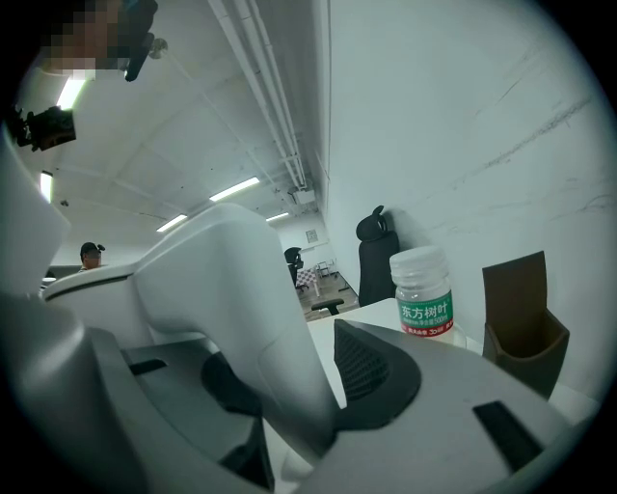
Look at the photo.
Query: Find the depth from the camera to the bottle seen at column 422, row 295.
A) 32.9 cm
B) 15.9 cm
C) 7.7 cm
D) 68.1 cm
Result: C
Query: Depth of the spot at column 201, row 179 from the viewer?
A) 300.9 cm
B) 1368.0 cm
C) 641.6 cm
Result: A
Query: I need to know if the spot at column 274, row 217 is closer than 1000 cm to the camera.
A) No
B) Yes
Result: B
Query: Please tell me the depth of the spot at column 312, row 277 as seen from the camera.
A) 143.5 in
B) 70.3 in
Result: A
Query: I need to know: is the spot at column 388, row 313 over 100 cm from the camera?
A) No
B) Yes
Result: A
